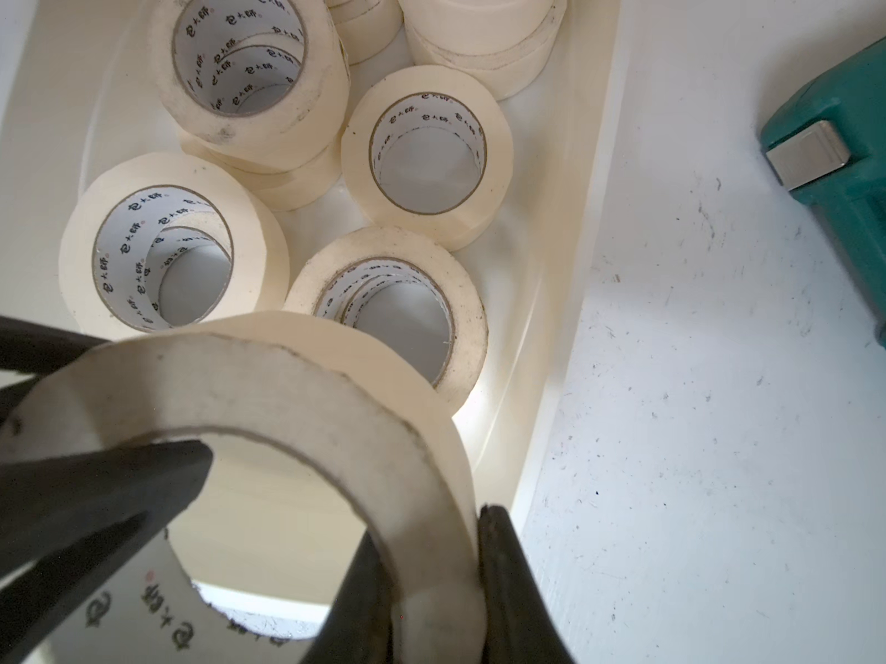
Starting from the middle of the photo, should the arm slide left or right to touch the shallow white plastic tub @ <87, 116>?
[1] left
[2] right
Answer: 1
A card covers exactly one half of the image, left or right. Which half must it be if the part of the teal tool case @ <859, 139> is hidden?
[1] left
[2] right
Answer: 2
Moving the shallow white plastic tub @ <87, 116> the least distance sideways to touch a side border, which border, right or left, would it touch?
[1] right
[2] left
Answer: 2
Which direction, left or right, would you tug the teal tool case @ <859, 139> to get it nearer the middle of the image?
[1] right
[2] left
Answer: 2
